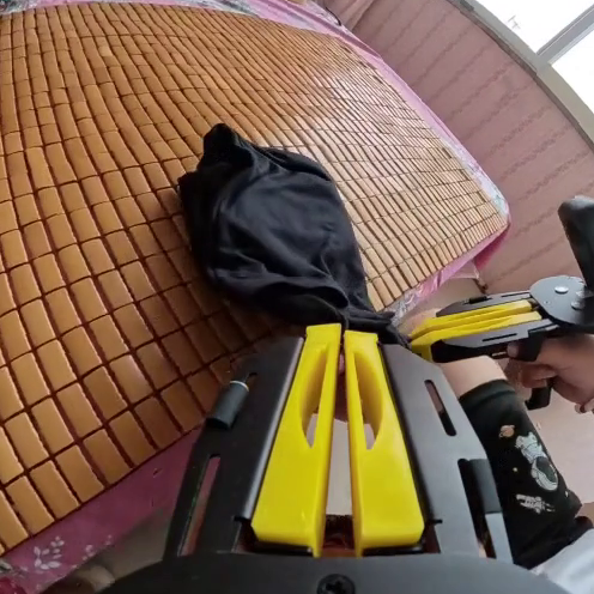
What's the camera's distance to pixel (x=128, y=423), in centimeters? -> The camera is 26.6 centimeters from pixel (x=128, y=423).
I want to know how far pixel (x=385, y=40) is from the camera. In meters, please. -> The depth is 1.865 meters.
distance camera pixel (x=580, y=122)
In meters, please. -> Close to 1.308 meters.
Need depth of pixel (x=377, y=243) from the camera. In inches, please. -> About 22.5 inches from the camera.
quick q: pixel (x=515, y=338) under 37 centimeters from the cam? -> Yes.
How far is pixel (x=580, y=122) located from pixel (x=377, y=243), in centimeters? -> Close to 182.6 centimeters.
